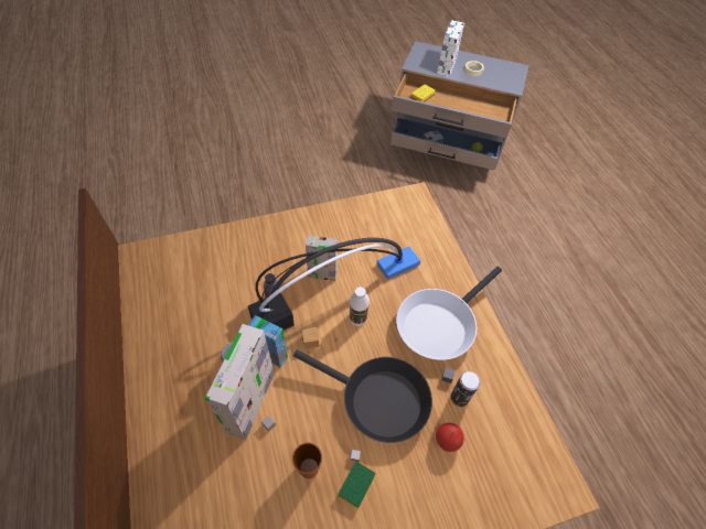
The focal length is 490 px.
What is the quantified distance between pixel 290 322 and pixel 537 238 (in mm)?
1577

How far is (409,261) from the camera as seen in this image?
161.0 centimetres

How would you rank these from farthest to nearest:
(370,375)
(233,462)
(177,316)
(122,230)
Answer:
1. (122,230)
2. (177,316)
3. (370,375)
4. (233,462)

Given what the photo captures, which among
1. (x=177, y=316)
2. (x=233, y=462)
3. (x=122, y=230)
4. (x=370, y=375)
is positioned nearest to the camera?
(x=233, y=462)

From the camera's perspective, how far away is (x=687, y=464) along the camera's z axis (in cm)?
189.2

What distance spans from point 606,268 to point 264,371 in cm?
188.5

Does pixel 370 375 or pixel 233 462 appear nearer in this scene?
pixel 233 462

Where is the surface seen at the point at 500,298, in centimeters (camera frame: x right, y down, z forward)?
(69.2, 15.8, 230.2)

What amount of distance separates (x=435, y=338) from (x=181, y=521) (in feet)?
2.709

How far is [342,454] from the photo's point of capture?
4.201ft

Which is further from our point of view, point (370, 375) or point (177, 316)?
point (177, 316)

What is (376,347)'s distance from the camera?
1460 millimetres

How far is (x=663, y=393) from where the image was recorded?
6.737ft

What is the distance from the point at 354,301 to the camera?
140.7cm

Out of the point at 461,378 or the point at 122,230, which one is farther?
the point at 122,230

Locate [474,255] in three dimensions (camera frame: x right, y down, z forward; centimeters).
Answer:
(60.8, -4.7, 244.3)

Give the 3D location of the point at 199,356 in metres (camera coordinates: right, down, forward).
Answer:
(-0.448, 0.268, 1.426)

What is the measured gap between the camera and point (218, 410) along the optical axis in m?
1.130

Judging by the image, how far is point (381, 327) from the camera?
4.915ft

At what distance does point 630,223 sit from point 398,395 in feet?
6.259

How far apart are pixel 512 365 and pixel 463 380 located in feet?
0.826

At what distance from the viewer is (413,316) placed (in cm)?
151.9

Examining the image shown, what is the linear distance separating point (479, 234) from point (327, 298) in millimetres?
1242
